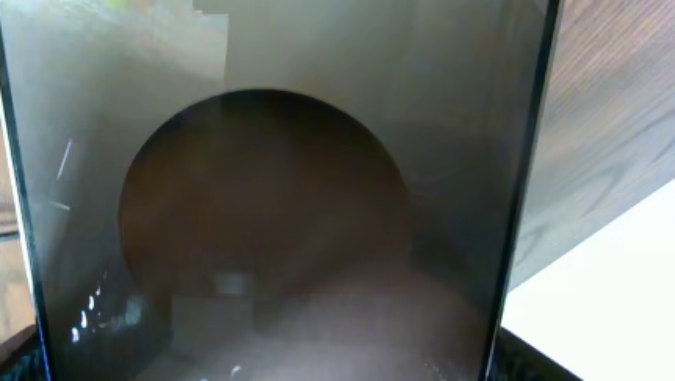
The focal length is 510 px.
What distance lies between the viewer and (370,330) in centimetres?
8.6

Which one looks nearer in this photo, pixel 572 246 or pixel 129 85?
pixel 129 85

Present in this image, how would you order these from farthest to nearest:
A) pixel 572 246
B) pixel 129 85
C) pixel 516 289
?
pixel 516 289 → pixel 572 246 → pixel 129 85

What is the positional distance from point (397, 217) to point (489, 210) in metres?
0.015

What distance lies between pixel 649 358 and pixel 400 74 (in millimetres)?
604

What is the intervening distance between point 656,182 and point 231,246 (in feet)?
1.768

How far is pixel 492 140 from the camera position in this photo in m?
0.078

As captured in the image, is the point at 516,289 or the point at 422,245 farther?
the point at 516,289

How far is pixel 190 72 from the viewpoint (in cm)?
6.8

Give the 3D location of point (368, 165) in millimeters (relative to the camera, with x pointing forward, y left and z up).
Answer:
(77, -4, 4)

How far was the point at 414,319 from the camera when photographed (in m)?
0.087

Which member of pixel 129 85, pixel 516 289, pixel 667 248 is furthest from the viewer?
pixel 516 289

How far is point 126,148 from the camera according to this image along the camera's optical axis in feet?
0.234

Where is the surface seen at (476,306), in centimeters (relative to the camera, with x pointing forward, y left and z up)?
(8.8, -2.3, -1.9)

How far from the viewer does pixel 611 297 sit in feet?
1.945

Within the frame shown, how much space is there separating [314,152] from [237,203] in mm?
14

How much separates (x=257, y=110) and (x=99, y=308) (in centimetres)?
4.1

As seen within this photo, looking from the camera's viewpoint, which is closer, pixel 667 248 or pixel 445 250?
pixel 445 250

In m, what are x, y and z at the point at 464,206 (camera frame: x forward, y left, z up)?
(0.082, -0.019, -0.002)

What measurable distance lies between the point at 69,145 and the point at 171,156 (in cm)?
1.5

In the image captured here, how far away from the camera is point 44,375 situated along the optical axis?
81mm

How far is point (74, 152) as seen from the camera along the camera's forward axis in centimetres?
7.1

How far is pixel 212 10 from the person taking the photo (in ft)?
0.216
